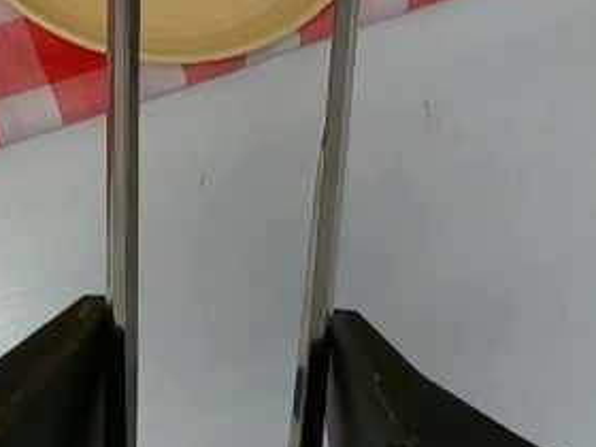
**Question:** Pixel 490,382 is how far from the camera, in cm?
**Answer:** 41.1

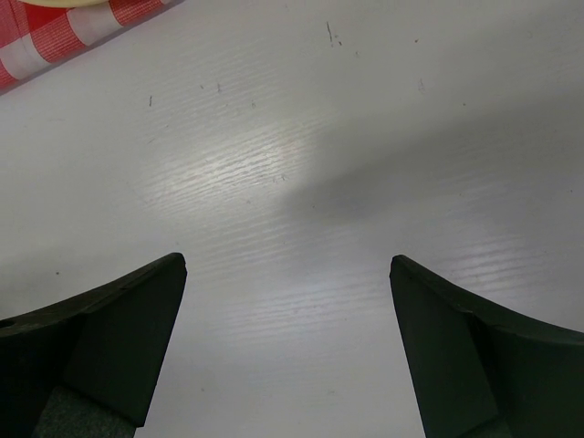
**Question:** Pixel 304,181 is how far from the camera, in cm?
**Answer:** 21.4

